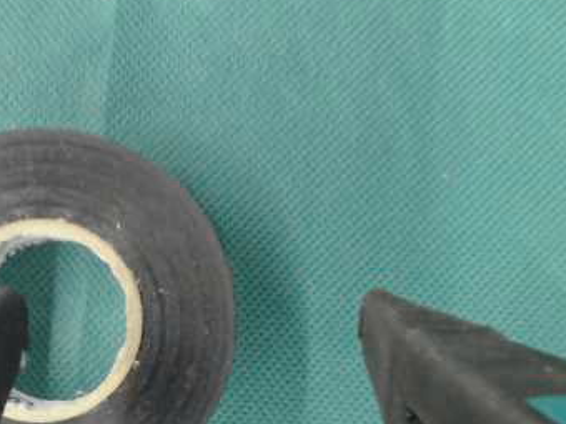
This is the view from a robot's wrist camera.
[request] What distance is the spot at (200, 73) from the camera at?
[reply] 21.9 centimeters
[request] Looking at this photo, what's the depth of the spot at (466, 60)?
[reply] 22.0 centimeters
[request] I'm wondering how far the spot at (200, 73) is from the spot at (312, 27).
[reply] 2.4 centimeters
